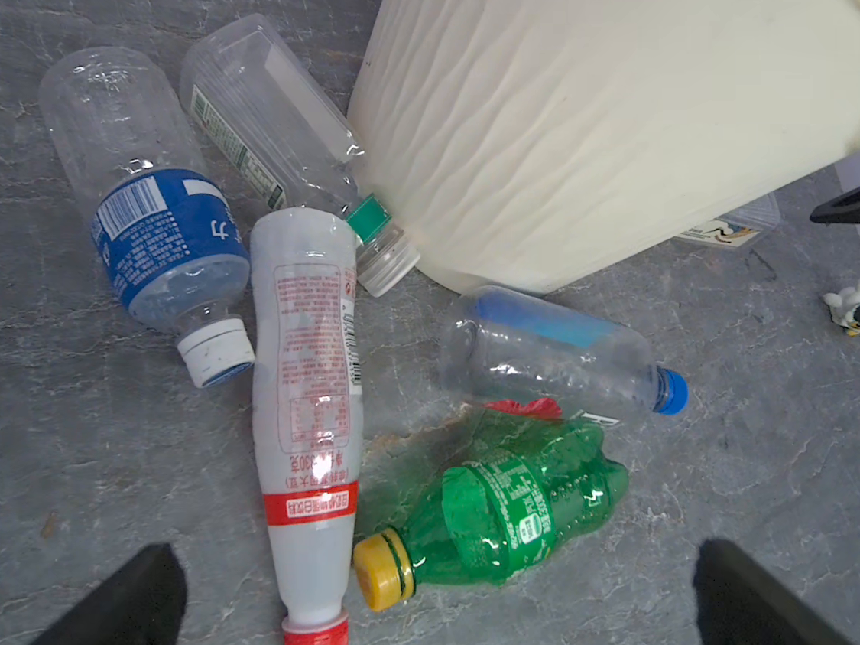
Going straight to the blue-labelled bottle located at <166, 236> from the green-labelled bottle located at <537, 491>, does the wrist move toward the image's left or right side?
Left.
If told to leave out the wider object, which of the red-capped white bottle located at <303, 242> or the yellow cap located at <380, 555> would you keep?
The yellow cap.
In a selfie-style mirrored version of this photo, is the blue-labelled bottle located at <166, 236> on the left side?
No.
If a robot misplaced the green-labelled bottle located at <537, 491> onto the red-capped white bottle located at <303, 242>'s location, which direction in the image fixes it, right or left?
Right.
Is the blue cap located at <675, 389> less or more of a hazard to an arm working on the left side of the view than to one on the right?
Less.
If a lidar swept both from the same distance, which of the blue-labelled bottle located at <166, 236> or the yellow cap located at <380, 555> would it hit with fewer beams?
The yellow cap.
